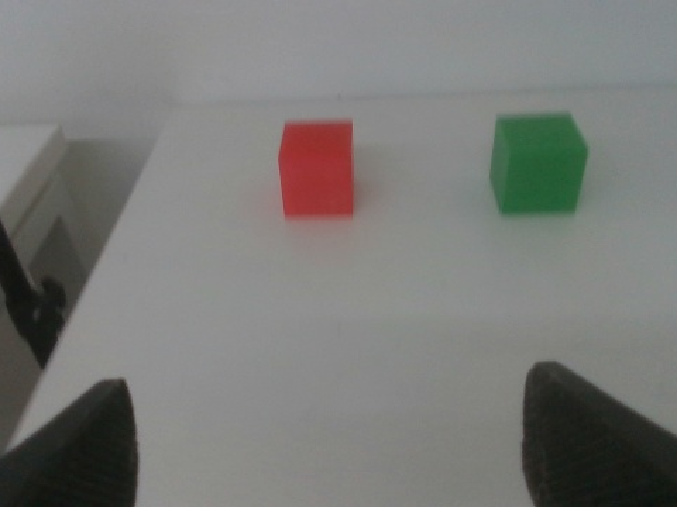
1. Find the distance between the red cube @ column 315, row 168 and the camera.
42.9 centimeters.
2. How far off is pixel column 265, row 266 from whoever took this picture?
42.6 centimeters.
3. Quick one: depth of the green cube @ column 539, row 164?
42.3 centimeters.
